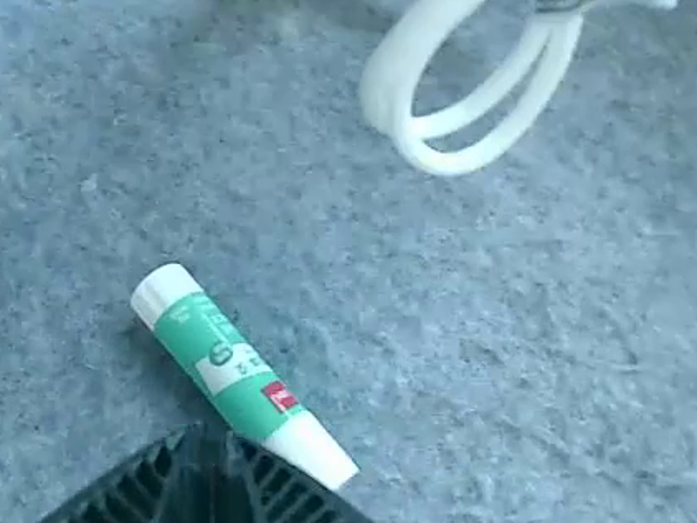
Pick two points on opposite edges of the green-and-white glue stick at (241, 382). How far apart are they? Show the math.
True span ≈ 1.9 cm
Edge pixels: (215, 406), (265, 363)
Apparent span = √((265 − 215)² + (406 − 363)²) = 66 px
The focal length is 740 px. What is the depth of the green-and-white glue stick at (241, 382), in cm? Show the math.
Distance from the camera = focal length × true span ÷ apparent span = 740 × 1.9 ÷ 66 = 21.3 cm
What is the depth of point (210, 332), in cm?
21.2
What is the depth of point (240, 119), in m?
0.272
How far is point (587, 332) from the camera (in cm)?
24.7
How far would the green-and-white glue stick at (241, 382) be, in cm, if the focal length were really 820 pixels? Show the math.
Distance from the camera = focal length × true span ÷ apparent span = 820 × 1.9 ÷ 66 = 23.6 cm
